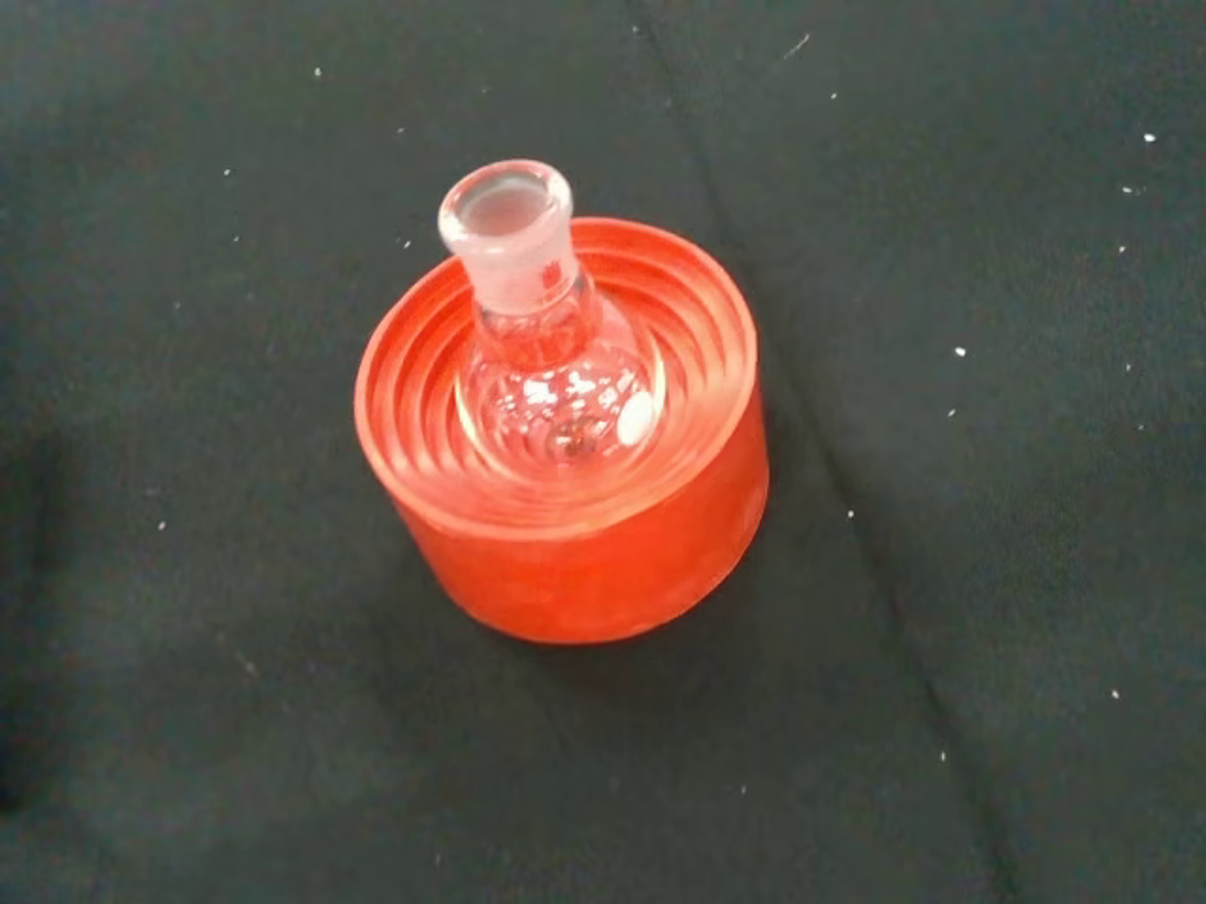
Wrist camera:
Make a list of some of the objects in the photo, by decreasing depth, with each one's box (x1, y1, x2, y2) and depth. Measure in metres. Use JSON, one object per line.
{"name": "clear glass flask", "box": [439, 160, 665, 480], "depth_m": 0.253}
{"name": "red round flask stand", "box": [354, 218, 769, 644], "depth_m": 0.249}

